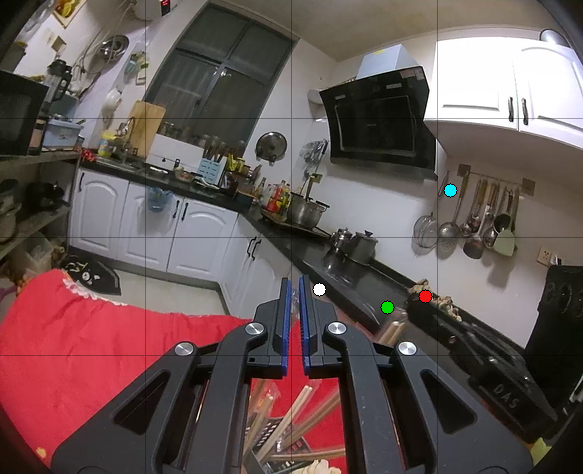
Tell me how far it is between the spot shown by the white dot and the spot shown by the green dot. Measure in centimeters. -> 23.6 centimetres.
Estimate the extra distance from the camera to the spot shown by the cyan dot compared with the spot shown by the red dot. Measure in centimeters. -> 14.6 centimetres.
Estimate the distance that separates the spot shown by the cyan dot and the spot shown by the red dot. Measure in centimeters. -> 54.8 centimetres.
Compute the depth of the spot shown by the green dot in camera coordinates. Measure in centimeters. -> 62.5 centimetres.
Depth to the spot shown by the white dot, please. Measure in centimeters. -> 73.2 centimetres.
